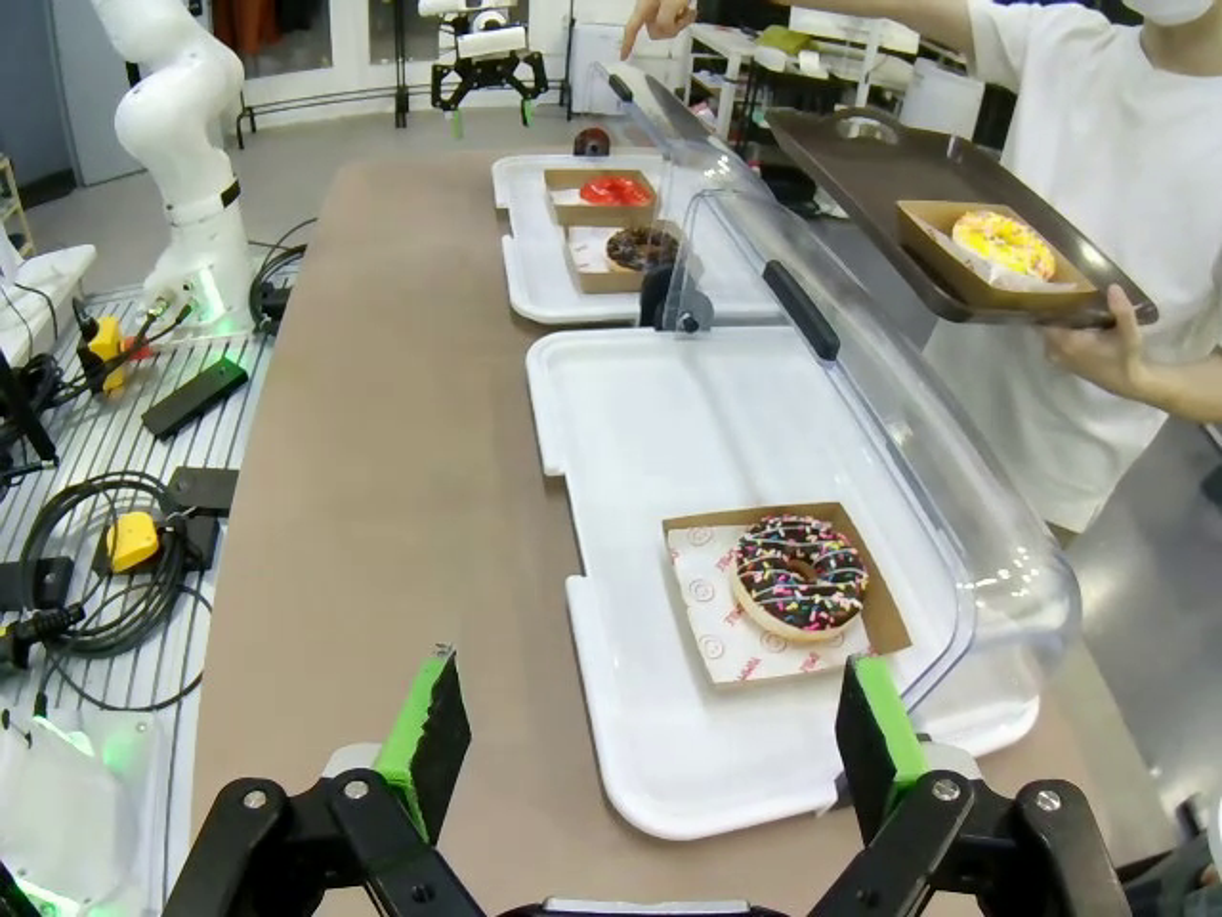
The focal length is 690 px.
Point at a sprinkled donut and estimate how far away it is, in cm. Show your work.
Location: (799, 574)
Edge pixels: (750, 528), (846, 624)
Size in pixels = √((846 - 750)² + (624 - 528)²) = 136 px
Actual size ≈ 9.2 cm
Distance = focal length · actual size / size in pixels = 690 · 9.2 / 136 = 46.7 cm
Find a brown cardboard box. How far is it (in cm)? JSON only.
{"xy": [562, 180], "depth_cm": 92.6}
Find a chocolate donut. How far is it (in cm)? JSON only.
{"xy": [634, 249], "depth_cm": 76.5}
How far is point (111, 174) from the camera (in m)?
3.33
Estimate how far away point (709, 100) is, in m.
3.09
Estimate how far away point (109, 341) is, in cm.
76.4
